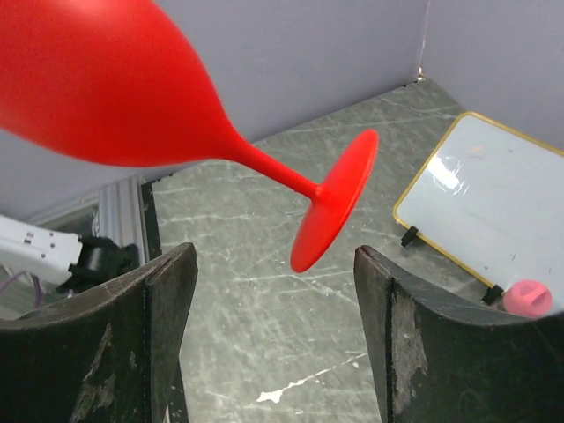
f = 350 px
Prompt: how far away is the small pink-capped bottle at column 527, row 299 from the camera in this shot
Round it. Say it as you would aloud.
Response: thirty-nine centimetres

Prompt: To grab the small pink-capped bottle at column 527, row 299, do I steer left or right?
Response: right

